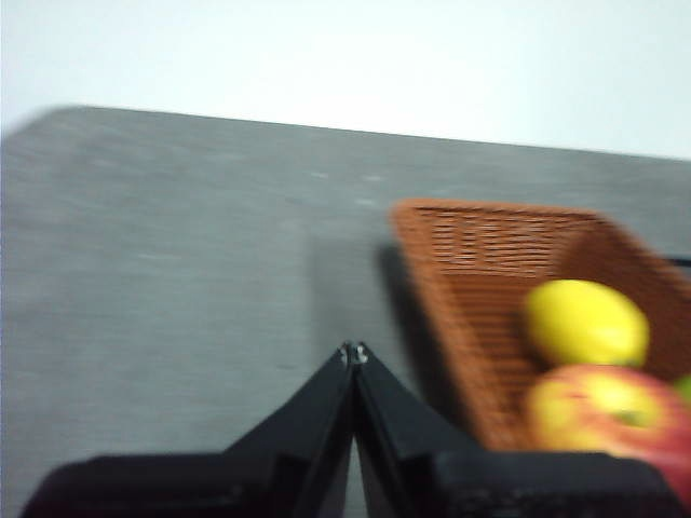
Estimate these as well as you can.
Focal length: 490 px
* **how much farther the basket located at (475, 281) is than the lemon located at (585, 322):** 11.4 centimetres
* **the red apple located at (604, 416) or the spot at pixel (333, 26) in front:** the red apple located at (604, 416)
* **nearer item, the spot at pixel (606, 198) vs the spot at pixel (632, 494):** the spot at pixel (632, 494)
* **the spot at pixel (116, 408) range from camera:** 25.7 centimetres
